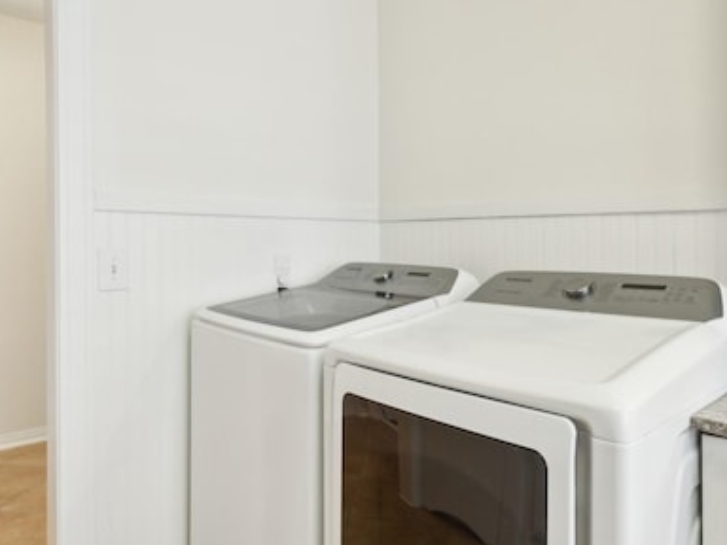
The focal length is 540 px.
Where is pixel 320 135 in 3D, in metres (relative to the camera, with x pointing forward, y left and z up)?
(2.24, 0.17, 0.58)

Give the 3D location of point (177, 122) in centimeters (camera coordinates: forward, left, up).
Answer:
(184, 63, 52)

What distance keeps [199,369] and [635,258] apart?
1.39 metres

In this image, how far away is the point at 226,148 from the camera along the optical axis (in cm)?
197

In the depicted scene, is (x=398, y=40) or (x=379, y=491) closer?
(x=379, y=491)

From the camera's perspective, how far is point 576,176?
67.6 inches

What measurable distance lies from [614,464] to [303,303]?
1218mm

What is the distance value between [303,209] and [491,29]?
3.23ft

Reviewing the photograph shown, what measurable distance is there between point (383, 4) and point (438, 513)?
2.15m

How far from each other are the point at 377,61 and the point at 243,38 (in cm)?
69

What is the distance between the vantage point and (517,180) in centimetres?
189

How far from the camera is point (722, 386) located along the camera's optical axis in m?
1.08

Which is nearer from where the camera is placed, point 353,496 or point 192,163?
point 353,496

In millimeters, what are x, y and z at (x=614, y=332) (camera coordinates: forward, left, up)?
(1176, -550, -127)

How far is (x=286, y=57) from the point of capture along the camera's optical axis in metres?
2.11

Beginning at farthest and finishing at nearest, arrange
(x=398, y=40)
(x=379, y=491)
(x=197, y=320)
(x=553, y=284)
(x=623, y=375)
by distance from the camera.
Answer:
(x=398, y=40) > (x=197, y=320) > (x=553, y=284) > (x=379, y=491) > (x=623, y=375)

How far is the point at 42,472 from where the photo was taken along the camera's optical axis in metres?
2.95

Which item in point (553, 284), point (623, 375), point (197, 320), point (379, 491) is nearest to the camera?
point (623, 375)

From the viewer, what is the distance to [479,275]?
2.01 metres

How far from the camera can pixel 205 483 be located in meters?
1.75

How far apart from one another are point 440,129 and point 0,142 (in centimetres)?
265

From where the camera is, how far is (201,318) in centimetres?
180

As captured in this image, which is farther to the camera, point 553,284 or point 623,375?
point 553,284
